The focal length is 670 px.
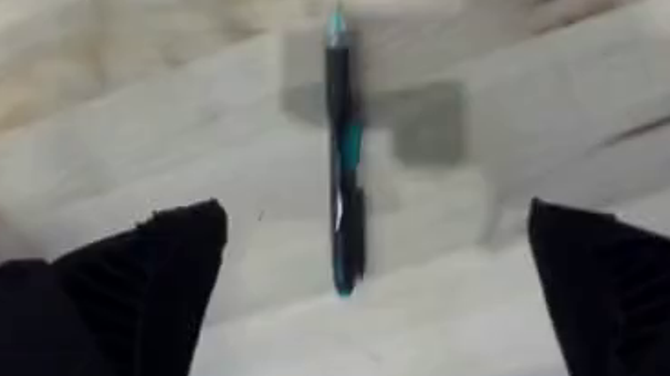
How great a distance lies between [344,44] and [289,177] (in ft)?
0.24

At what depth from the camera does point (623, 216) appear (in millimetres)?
322

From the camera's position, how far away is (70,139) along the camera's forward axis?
0.35 meters

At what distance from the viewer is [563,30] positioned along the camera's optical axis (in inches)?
11.65

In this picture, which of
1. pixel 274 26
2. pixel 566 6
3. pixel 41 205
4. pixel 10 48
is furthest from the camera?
pixel 41 205

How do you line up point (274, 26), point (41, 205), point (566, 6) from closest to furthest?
point (566, 6) < point (274, 26) < point (41, 205)

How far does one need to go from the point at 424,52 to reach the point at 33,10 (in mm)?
191

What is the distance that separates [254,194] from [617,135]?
181 mm

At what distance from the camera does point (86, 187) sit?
36.0 cm

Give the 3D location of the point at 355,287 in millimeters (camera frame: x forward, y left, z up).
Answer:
(357, -11, -53)

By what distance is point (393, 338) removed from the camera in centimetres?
36.5

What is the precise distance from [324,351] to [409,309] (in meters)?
0.06

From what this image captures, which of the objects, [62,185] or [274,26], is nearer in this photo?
[274,26]

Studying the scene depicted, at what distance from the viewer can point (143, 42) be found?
12.91 inches

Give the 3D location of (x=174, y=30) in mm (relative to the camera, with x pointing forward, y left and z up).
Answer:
(323, 77, 76)

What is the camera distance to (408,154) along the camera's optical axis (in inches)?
12.89

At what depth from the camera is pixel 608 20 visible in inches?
11.48

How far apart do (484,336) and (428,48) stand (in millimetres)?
157

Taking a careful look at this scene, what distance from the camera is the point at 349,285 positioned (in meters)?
0.35

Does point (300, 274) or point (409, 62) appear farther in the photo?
point (300, 274)

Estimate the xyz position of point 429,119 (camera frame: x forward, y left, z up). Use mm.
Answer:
(320, -46, 33)

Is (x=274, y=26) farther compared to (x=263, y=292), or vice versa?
(x=263, y=292)

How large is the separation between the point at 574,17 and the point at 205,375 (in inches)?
10.90
